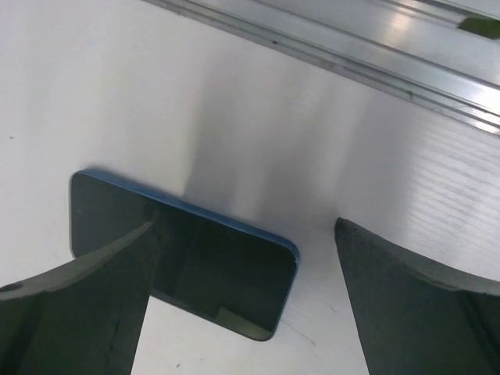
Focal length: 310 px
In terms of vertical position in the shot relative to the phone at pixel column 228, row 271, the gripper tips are further up.
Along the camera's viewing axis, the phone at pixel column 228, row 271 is 174 mm out.
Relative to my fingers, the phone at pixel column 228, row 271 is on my left.
